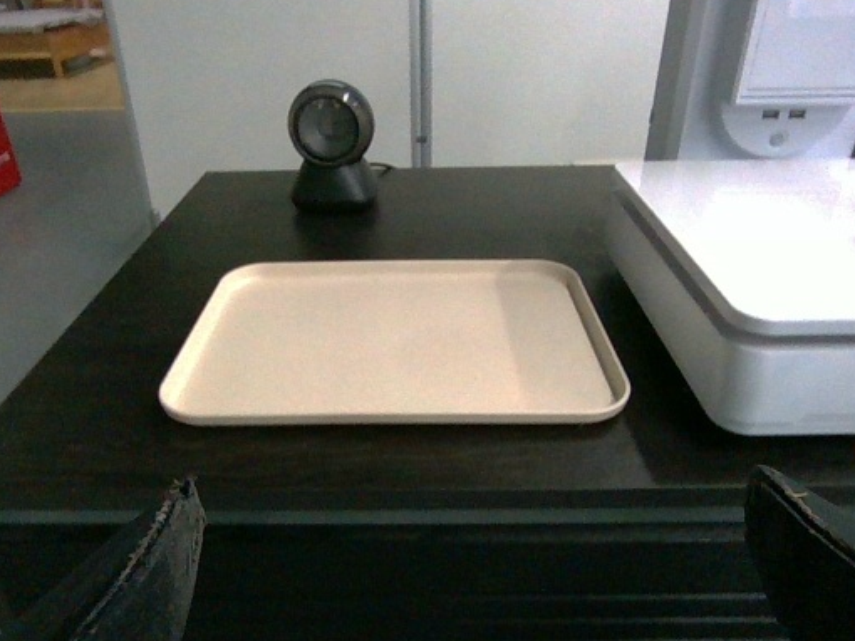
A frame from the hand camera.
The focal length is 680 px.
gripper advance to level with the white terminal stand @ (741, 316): 23.3 centimeters.
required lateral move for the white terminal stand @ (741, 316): Right.
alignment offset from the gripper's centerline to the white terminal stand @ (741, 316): 16.6 centimeters to the right; 9.8 centimeters down.
